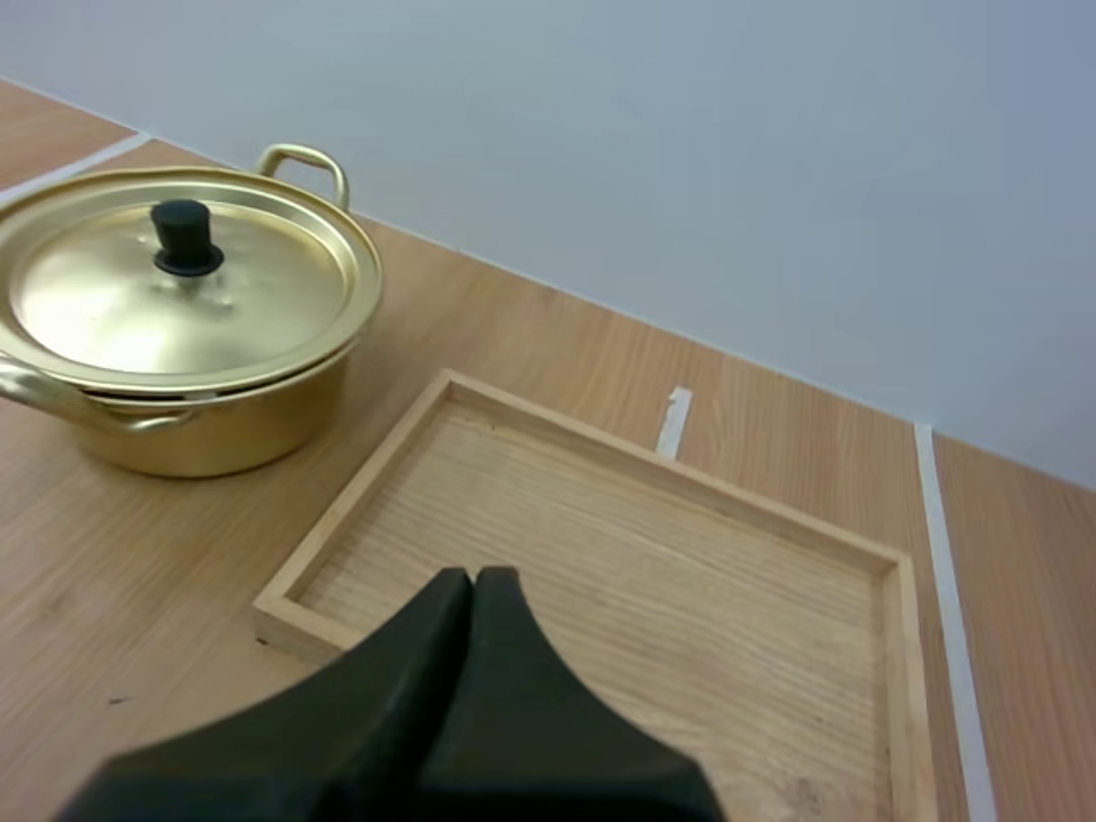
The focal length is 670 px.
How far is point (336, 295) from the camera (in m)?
0.31
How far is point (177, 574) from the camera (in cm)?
27.0
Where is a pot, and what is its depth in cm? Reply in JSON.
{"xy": [180, 334], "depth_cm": 26.5}
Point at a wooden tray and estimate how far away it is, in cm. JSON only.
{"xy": [600, 548], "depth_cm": 31.5}
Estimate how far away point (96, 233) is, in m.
0.30
